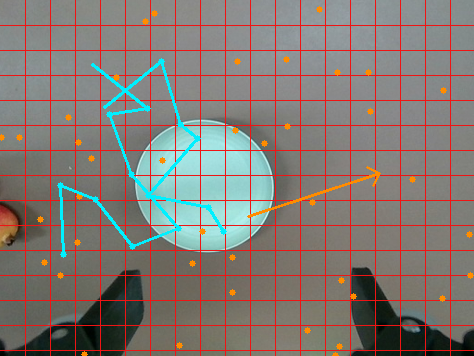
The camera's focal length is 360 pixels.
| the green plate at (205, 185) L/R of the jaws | Left. |
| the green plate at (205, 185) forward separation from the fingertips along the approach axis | 429 mm. |
